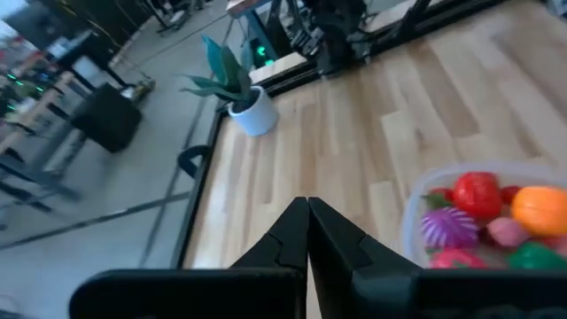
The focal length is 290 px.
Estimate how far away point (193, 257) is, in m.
0.536
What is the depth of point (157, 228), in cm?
211.9
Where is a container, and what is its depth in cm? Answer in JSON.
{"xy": [520, 174], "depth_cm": 35.8}
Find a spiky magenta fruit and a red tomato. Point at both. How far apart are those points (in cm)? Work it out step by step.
Spiky magenta fruit: pixel (449, 229), depth ≈ 32.1 cm
Red tomato: pixel (477, 190), depth ≈ 32.3 cm
Offset across the image ≈ 5.5 cm
Depth offset = 32.3 - 32.1 = 0.2 cm
Straight-line distance = √(offset across the image² + depth offset²) = √(5.5² + 0.2²) = 5.5 cm
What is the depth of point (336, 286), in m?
0.069
